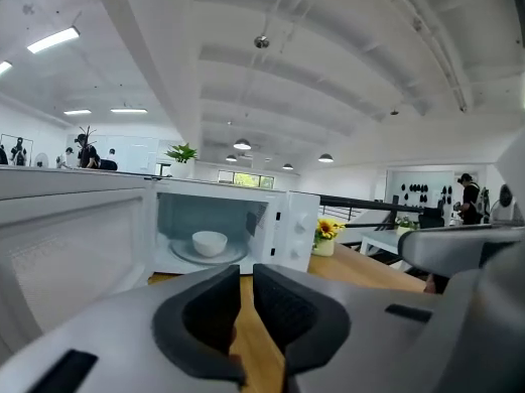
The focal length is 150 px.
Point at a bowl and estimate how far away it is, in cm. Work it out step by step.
Location: (210, 242)
Edges: (193, 244), (226, 244)
Size in the image = 226 - 193 = 33 px
Physical size ≈ 8.8 cm
Depth = focal length * physical size / size in the image = 150 * 8.8 / 33 = 40.0 cm
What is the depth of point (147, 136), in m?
4.374
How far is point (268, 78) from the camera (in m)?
3.187
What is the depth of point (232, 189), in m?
0.364
